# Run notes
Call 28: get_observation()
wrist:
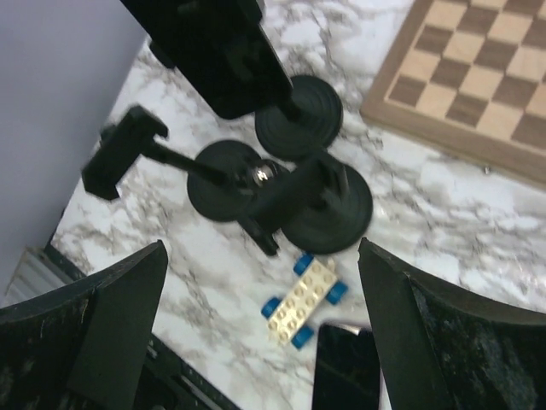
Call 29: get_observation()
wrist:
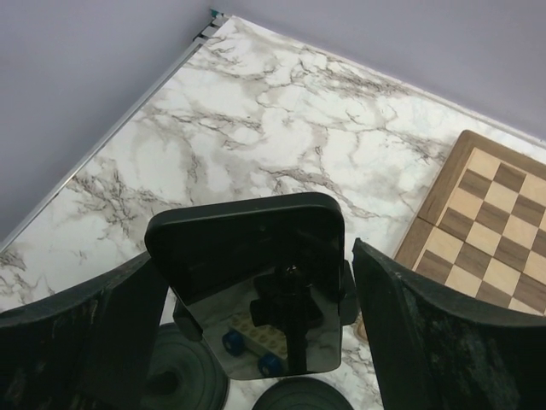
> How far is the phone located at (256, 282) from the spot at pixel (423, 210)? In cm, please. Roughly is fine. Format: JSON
{"value_cm": 30}
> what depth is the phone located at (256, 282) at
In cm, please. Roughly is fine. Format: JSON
{"value_cm": 13}
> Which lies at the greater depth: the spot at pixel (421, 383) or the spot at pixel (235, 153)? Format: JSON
{"value": "spot at pixel (235, 153)"}
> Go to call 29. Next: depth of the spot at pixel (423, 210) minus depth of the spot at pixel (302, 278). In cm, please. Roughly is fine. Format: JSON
{"value_cm": 24}
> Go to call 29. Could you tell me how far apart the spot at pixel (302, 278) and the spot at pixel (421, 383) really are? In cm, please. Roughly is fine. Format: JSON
{"value_cm": 6}
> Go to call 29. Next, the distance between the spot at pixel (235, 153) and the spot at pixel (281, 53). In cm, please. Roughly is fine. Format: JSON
{"value_cm": 19}
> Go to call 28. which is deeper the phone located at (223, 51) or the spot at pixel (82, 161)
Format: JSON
{"value": "spot at pixel (82, 161)"}
